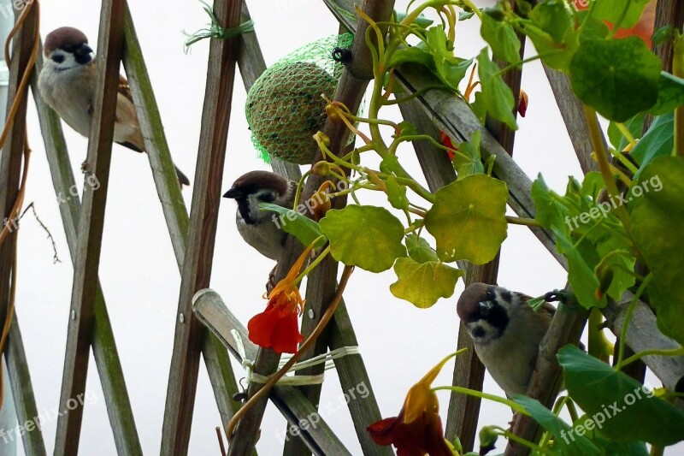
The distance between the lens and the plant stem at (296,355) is 74 centimetres.
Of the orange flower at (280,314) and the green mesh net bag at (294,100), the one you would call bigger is the green mesh net bag.
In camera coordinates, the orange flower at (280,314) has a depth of 64 centimetres.
